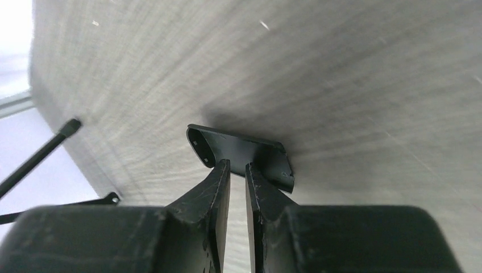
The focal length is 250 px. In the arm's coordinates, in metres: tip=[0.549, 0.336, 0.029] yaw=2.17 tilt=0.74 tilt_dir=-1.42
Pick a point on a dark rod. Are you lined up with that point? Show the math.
Dark rod: pixel (73, 125)
Going straight down, the gripper lands at: (240, 162)
Offset right in the picture ≈ -0.280 m
Offset up in the picture ≈ -0.071 m, ignoring height (the point only appears above the landing spot because of the viewpoint)
Picture right, in the arm's axes = (cos(yaw), sin(yaw)) = (cos(2.17), sin(2.17)) = (-0.564, 0.826)
Picture up, in the arm's axes = (-sin(yaw), cos(yaw)) = (-0.826, -0.564)
Move = offset right × picture right + offset up × picture up = -0.280 × (-0.564, 0.826) + (-0.071) × (-0.826, -0.564) = (0.217, -0.191) m
New position = tip + move = (0.549, 0.336) + (0.217, -0.191) = (0.766, 0.145) m
Distance to move = √(0.217² + (-0.191)²) = 0.289 m
Lined up (within 0.02 m)? 0.289 ≥ 0.02, so no
